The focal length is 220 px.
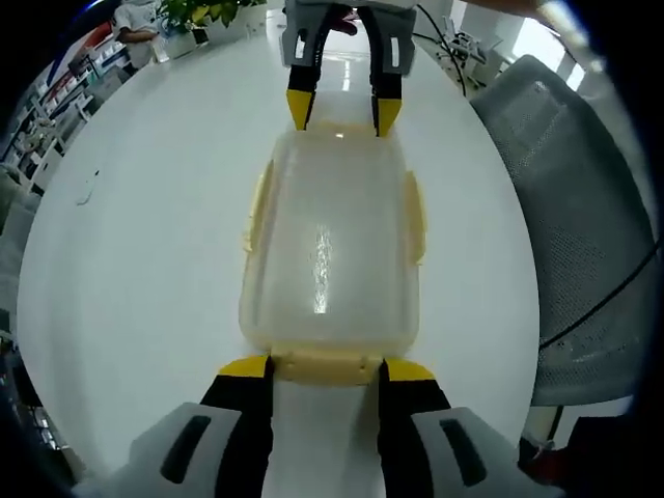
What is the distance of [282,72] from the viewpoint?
0.239 metres

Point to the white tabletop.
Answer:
(135, 259)

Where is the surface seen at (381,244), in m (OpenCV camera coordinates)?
(0.034, -0.008, 0.144)

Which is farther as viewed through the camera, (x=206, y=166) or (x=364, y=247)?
(x=206, y=166)

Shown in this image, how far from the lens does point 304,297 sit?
0.131 meters

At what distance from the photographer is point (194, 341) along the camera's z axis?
4.82 inches

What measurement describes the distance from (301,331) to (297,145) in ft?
0.485

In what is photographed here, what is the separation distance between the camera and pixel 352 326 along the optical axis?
126 millimetres

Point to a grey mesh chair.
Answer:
(581, 228)

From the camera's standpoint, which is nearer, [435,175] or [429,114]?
[435,175]

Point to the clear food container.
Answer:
(330,249)

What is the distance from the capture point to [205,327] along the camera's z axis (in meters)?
0.126

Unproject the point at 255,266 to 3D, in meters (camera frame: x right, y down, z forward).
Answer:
(-0.048, 0.006, 0.136)

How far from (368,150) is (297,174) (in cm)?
6.6

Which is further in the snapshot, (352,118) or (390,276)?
(352,118)

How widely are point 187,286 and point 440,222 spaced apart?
198 millimetres

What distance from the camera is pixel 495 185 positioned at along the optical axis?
6.93 inches

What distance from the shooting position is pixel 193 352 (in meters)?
0.120

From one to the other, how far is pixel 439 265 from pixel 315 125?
0.167 meters

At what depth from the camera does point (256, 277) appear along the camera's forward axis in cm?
13.4
